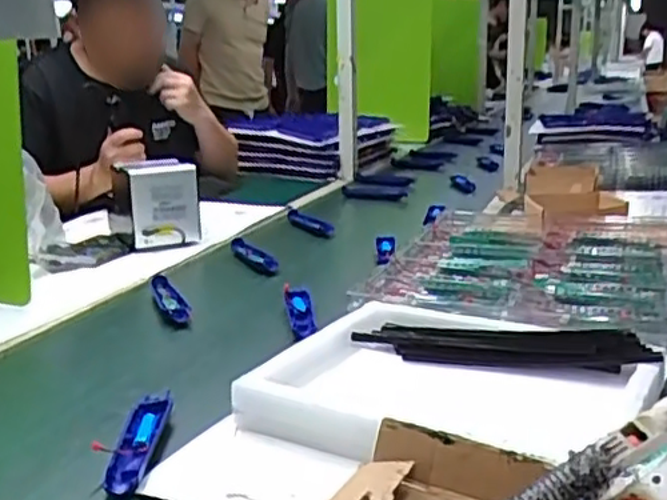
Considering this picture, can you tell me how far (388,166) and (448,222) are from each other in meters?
0.754

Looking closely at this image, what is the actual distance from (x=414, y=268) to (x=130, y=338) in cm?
39.6

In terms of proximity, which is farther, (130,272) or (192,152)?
(192,152)

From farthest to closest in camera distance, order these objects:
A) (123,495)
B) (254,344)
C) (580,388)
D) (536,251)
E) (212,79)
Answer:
(212,79)
(536,251)
(254,344)
(580,388)
(123,495)

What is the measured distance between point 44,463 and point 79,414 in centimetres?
8.6

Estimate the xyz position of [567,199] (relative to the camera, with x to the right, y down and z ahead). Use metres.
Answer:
(0.422, -0.091, 1.393)

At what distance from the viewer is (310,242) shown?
1.472m

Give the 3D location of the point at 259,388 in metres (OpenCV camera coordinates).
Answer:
(-0.067, 0.127, 0.718)

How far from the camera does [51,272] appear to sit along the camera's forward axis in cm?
121.7

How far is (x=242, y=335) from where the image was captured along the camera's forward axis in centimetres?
102.5

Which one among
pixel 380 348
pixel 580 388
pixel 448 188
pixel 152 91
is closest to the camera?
pixel 580 388

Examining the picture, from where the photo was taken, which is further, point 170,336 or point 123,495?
point 170,336

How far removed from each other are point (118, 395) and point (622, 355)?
526 mm

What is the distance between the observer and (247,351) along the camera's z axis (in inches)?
37.99

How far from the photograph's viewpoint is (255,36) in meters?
2.772

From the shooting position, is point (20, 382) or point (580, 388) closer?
point (580, 388)

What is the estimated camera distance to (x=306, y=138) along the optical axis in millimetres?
1937

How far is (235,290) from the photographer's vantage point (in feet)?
3.859

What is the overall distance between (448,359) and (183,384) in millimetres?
302

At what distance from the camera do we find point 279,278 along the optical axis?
48.17 inches

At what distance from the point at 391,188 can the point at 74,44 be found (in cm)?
73.0

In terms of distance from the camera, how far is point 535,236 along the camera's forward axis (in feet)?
4.117

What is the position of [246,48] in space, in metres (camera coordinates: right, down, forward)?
(-0.306, -0.707, 2.765)
